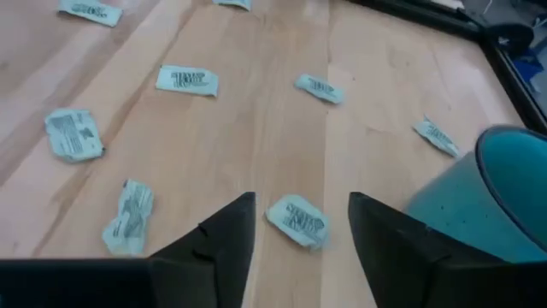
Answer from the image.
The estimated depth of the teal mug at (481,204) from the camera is 17.0 centimetres.
